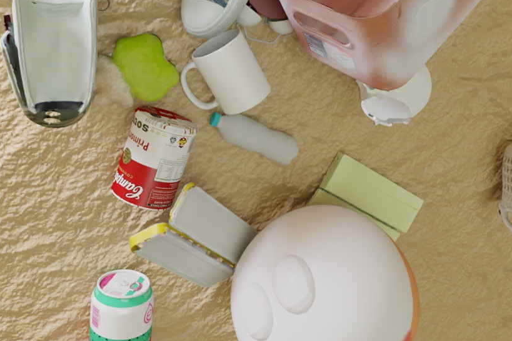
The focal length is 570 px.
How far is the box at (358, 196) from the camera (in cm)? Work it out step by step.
Edges: (323, 176), (410, 227)
True size: about 16.4 cm
Apparent size = sqrt((410 - 323)^2 + (227 - 176)^2) = 101 px
Distance = focal length * true size / apparent size = 570 * 16.4 / 101 = 92.6 cm
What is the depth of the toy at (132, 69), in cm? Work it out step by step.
Edges: (95, 75), (179, 75)
True size: about 10.9 cm
Apparent size = 179 - 95 = 84 px
Distance = focal length * true size / apparent size = 570 * 10.9 / 84 = 74.0 cm
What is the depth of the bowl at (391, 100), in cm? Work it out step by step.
Edges: (361, 107), (431, 90)
True size: about 11.0 cm
Apparent size = sqrt((431 - 361)^2 + (107 - 90)^2) = 72 px
Distance = focal length * true size / apparent size = 570 * 11.0 / 72 = 87.1 cm
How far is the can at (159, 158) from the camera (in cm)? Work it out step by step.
Edges: (170, 111), (138, 207)
True size: about 13.6 cm
Apparent size = sqrt((170 - 138)^2 + (207 - 111)^2) = 101 px
Distance = focal length * true size / apparent size = 570 * 13.6 / 101 = 76.8 cm
